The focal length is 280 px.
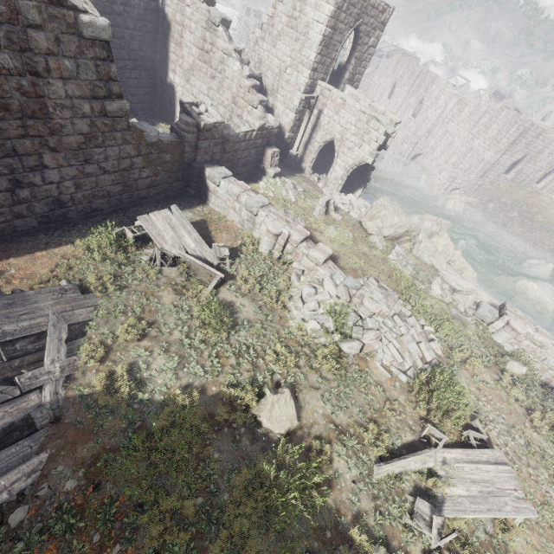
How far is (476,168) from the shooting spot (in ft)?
111

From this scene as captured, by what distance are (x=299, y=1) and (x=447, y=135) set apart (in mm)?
31204

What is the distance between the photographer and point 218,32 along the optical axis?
14344 millimetres

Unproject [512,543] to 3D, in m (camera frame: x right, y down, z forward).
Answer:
(5.45, 6.17, 6.43)

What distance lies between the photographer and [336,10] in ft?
49.4

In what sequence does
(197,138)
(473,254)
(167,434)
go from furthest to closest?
(473,254) > (197,138) > (167,434)

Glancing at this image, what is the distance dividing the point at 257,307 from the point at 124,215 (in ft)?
21.5

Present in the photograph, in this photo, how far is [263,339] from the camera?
27.8 ft

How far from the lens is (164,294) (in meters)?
8.71

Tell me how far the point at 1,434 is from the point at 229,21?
1886 centimetres

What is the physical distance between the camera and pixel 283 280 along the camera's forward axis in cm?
1070

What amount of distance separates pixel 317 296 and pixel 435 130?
42.0 metres

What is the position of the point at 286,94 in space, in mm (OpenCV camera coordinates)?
(604, -12118, 18422)

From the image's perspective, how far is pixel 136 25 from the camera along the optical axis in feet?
50.6

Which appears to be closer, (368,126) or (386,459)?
(386,459)

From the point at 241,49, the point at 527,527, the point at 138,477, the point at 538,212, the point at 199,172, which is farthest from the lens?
the point at 538,212

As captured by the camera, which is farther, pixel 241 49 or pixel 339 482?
pixel 241 49

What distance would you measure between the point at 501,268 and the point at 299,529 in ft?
93.4

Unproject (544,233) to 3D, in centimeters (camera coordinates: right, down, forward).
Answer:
(2964, -484, 3064)

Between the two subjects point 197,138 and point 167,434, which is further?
point 197,138

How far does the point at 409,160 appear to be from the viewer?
42031 mm

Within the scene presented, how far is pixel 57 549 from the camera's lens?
4.51 meters

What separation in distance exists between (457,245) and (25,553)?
30434 millimetres
